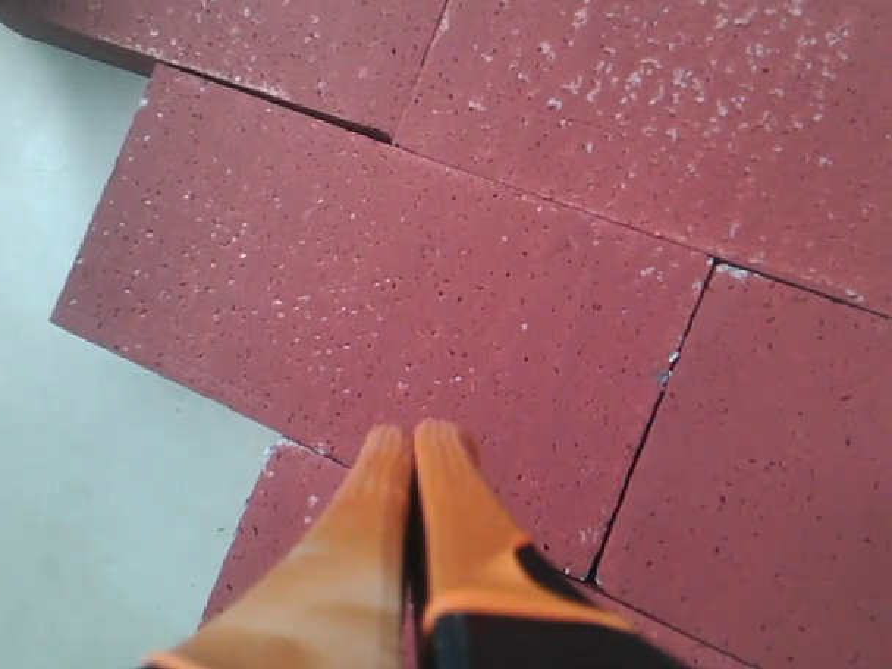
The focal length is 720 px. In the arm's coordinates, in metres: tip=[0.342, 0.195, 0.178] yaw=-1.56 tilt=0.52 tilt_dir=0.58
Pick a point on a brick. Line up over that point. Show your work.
Brick: pixel (750, 540)
Going straight down, the gripper lands at: (529, 405)
Gap right in the image ≈ 0.072 m
Gap up in the image ≈ -0.040 m
Image right, in the arm's axes = (cos(yaw), sin(yaw)) = (cos(-1.56), sin(-1.56)) = (0.011, -1.000)
Image up, in the arm's axes = (-sin(yaw), cos(yaw)) = (1.000, 0.011)
Move = gap right × image right + gap up × image up = 0.072 × (0.011, -1.000) + (-0.040) × (1.000, 0.011) = (-0.039, -0.072) m
Goal = tip + move = (0.342, 0.195) + (-0.039, -0.072) = (0.303, 0.123) m
Distance to move = √((-0.039)² + (-0.072)²) = 0.082 m
Lined up before moving (within 0.02 m)? 0.082 ≥ 0.02, so no
